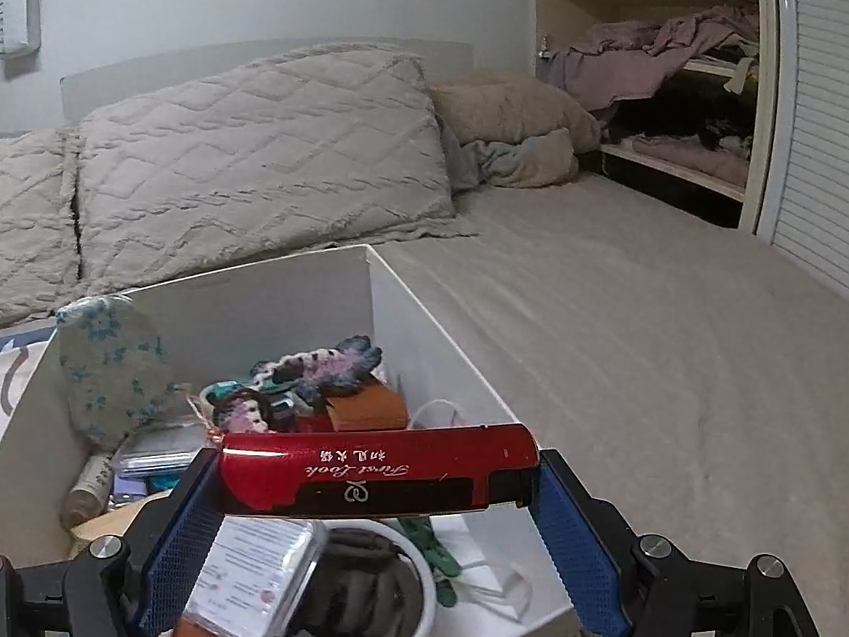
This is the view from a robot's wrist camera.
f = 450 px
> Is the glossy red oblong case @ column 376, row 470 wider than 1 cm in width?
Yes.
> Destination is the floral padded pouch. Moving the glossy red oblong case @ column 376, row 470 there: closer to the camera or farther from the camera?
Farther.
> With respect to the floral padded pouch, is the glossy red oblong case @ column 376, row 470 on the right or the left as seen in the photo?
Right.
